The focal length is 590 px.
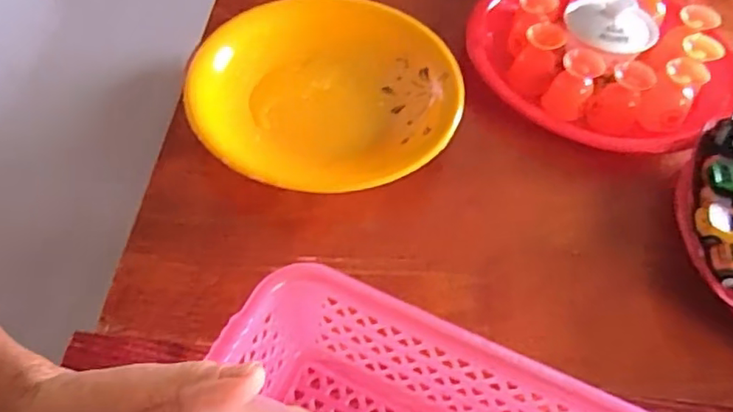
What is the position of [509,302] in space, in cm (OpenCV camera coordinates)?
(10.7, 7.2, 46.4)

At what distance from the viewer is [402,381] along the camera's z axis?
1.317 feet

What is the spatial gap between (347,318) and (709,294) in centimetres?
27.6

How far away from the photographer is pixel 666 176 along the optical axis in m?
0.521

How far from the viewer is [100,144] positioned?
2.388m

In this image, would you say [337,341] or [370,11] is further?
[370,11]

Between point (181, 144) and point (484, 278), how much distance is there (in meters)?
0.283

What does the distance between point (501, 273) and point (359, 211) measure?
121mm

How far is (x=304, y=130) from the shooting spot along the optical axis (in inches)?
21.31

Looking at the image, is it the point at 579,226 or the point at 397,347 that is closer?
the point at 397,347

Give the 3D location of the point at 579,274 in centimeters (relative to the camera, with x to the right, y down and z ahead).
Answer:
(16.2, 5.2, 47.4)

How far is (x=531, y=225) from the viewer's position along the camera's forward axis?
1.609 feet

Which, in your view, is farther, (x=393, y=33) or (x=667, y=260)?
(x=393, y=33)

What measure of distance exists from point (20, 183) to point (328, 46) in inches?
83.86

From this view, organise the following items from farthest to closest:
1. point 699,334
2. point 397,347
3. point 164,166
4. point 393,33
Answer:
point 393,33 → point 164,166 → point 699,334 → point 397,347

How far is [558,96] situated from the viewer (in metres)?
0.570

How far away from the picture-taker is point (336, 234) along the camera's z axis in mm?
480

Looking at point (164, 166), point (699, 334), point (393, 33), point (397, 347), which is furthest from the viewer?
point (393, 33)

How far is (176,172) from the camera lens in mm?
508

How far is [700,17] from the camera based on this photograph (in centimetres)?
58.6

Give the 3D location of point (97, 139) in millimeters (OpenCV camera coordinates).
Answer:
(-1129, -278, 2374)

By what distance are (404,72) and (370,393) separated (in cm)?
30.8

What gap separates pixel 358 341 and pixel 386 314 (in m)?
0.036
